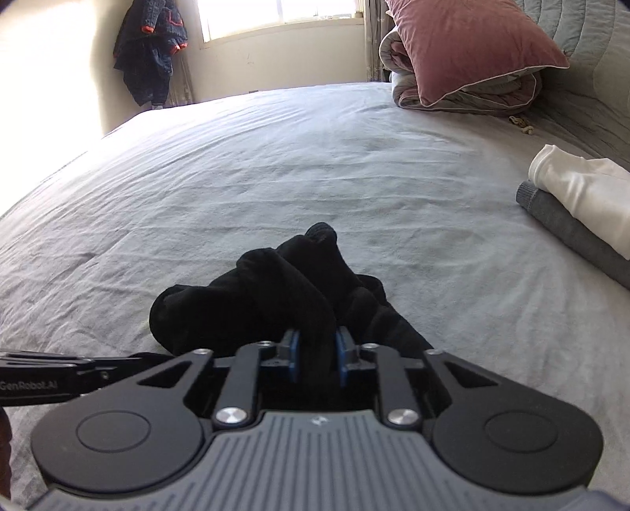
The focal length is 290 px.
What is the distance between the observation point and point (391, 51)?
0.707m

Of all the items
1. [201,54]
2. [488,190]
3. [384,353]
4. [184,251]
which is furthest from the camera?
[201,54]

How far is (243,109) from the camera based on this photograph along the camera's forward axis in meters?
0.958

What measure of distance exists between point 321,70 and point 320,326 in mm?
2480

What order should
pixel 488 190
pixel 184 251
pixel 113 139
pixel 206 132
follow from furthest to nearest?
pixel 113 139 → pixel 206 132 → pixel 488 190 → pixel 184 251

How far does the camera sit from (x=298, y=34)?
6.124 ft

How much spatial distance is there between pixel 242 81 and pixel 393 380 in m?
2.710

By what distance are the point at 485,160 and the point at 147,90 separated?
2461 millimetres

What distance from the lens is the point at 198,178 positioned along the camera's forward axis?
47.1cm

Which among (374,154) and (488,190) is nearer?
(488,190)

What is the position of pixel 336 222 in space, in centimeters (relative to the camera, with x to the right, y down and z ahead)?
(2.1, -4.2, 32.4)

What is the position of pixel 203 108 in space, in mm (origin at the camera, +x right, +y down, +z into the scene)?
(-537, -716, 1165)

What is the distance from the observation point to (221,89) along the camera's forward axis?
2200mm

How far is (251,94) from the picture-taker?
125.8 centimetres

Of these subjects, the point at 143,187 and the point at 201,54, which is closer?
the point at 143,187

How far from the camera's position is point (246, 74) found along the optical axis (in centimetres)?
210.4

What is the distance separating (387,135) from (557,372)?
1.702 ft

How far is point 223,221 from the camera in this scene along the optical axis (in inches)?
13.76

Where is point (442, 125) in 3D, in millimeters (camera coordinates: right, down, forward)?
(291, -317, 587)

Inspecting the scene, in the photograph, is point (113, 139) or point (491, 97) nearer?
point (491, 97)

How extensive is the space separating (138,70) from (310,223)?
8.009 feet

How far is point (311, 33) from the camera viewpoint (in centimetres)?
184.9

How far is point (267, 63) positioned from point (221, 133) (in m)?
1.895
